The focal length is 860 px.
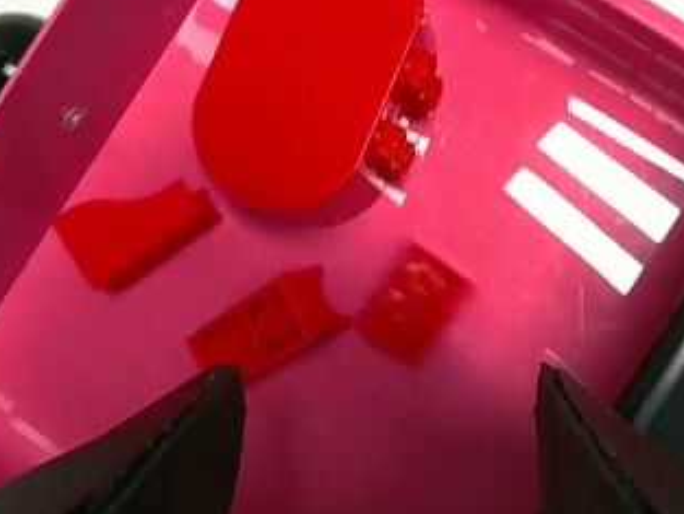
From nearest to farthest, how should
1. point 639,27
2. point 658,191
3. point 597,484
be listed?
point 597,484 → point 639,27 → point 658,191

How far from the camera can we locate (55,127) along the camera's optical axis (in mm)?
198

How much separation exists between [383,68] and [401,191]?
38mm

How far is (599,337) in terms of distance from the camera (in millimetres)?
195

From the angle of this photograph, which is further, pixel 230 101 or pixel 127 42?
pixel 127 42

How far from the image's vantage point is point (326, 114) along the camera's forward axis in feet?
0.582

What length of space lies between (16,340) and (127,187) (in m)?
0.048

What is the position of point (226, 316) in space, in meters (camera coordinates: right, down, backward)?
(-0.027, 0.014, -0.206)

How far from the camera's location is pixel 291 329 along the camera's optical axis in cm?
20.0

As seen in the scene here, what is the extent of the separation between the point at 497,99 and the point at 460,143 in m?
0.013

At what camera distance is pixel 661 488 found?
0.087 m

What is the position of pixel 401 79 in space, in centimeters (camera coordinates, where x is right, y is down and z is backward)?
(1.3, -3.7, -17.9)

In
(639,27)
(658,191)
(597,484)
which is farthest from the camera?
(658,191)

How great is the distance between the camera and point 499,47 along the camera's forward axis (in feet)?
0.657

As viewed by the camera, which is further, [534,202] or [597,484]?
[534,202]

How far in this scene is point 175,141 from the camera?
8.38 inches

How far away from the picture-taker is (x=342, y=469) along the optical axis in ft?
0.665

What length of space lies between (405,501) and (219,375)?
7.9 cm

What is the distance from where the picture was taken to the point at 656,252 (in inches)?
7.62

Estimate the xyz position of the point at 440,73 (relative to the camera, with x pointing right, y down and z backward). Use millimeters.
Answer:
(24, -43, -202)

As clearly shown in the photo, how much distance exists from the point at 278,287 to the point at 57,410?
66 mm

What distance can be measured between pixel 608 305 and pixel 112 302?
12.1 centimetres
